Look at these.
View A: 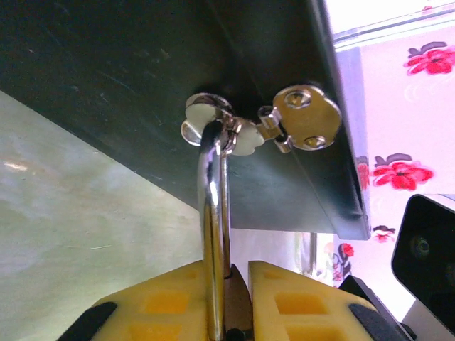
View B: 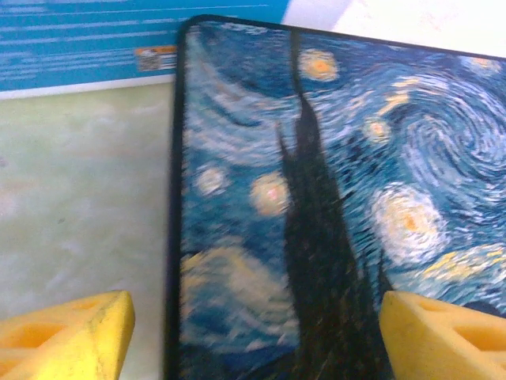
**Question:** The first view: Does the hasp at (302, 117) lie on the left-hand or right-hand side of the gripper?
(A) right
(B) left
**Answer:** A

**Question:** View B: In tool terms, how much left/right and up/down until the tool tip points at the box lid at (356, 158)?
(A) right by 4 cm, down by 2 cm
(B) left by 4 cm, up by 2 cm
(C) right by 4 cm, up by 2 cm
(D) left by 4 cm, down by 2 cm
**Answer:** C

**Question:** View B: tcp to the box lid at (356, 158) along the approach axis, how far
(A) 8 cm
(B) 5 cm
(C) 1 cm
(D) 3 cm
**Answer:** B

